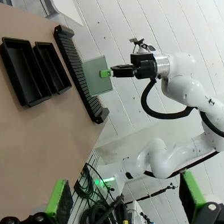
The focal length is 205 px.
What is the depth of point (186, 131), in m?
2.09
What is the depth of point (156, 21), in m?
1.91
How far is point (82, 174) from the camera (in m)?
0.91
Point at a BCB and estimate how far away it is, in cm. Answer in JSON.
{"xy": [96, 75], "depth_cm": 62.5}
